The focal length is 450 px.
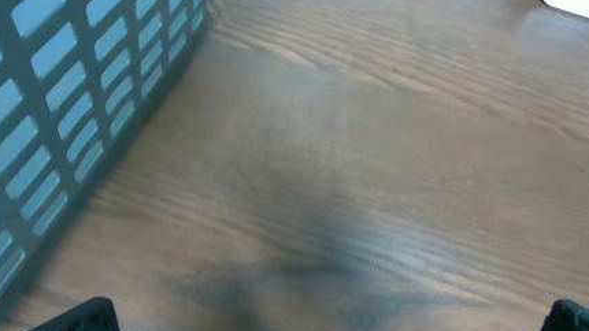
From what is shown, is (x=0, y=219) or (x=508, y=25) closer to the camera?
(x=0, y=219)

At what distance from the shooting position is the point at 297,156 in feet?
1.128

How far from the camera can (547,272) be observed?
317 mm

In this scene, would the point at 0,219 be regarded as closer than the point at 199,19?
Yes

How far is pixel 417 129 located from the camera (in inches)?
14.70

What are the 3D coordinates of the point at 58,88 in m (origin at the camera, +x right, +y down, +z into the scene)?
(-0.106, -0.035, 0.207)

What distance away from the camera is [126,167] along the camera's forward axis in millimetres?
321

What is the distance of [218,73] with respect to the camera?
1.239 feet

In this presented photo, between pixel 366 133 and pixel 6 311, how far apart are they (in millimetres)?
267

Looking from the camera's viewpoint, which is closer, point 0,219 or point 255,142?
point 0,219

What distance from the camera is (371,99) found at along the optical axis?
0.385 m

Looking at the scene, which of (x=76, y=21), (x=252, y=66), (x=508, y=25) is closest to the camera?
(x=76, y=21)

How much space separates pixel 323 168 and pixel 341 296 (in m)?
0.098

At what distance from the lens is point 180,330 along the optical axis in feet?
0.882

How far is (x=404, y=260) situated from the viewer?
12.16 inches

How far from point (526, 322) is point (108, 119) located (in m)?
0.304

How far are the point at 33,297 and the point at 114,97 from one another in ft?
0.412

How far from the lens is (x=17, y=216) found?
222mm

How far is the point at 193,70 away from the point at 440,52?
0.235 meters

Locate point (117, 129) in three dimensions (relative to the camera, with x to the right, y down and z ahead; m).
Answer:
(-0.112, -0.023, 0.292)

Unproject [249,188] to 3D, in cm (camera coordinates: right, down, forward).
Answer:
(-3.1, 1.6, 32.4)

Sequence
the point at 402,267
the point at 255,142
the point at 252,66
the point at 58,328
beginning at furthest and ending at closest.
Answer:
the point at 252,66
the point at 255,142
the point at 402,267
the point at 58,328

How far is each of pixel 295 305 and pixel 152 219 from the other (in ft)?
0.361
